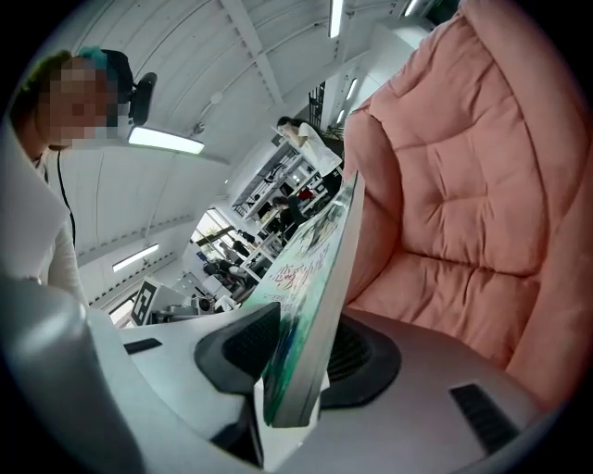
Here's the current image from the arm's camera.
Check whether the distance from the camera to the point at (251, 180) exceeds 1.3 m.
Yes
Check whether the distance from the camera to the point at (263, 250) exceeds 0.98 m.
Yes
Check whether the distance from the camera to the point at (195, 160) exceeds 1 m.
Yes
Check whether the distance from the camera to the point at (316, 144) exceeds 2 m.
No
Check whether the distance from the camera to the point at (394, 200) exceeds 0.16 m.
Yes
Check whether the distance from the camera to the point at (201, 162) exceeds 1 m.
Yes
